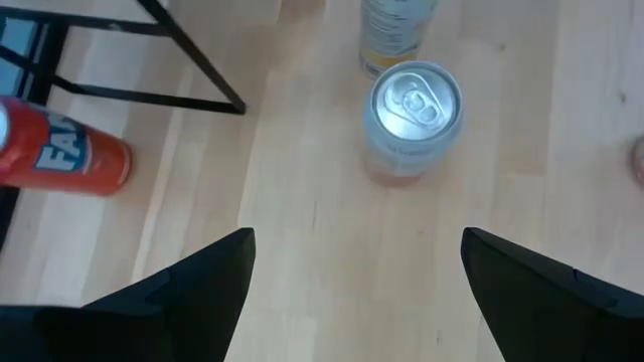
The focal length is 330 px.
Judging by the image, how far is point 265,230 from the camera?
1.033ft

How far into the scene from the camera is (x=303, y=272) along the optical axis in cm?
30.6

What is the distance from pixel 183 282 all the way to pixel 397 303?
261mm

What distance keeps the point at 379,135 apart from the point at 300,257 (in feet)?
0.510

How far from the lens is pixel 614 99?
0.306 m

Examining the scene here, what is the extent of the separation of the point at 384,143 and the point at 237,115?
0.187m

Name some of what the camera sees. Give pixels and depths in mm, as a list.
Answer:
- silver can (413, 109): 197 mm

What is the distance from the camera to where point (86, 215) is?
0.332 metres

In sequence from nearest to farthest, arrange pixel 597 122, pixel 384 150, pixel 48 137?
pixel 384 150 < pixel 48 137 < pixel 597 122

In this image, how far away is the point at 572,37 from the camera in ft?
1.045

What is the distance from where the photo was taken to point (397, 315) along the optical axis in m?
0.293

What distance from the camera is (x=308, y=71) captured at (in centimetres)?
33.6

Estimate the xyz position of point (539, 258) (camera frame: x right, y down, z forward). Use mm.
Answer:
(53, 18, 80)

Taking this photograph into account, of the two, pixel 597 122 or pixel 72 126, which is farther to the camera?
pixel 597 122

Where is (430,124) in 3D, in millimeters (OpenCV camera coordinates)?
(63, -36, 195)

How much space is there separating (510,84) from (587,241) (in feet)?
0.527

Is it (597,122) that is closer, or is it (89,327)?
(89,327)

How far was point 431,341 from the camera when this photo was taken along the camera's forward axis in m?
0.288
